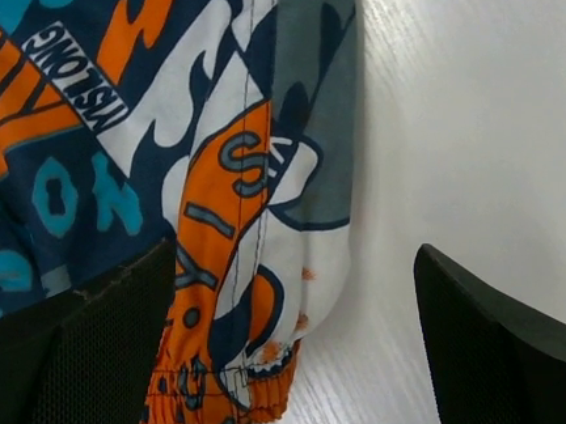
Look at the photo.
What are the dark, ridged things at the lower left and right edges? Gripper fingers
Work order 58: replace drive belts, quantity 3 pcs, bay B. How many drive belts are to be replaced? 3 pcs
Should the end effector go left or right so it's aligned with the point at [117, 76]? Relative to the gripper, the point at [117, 76] is on the left.
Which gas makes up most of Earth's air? Nitrogen
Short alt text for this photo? Patterned fabric between dark gripper fingers
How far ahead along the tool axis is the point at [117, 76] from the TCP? The forward offset of the point at [117, 76] from the gripper's fingertips along the tool axis is 87 mm.
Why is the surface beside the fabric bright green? It isn't green; the surface beside the fabric is a pale, whitish grey.
